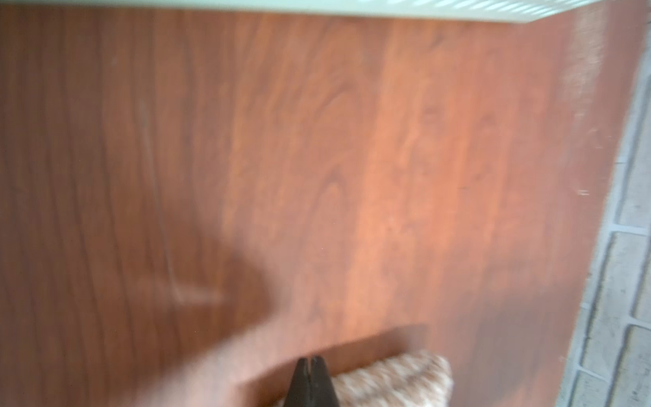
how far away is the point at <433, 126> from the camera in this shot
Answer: 160 mm.
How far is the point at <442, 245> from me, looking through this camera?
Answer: 185 mm.
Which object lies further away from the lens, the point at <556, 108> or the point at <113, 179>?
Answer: The point at <556, 108>.
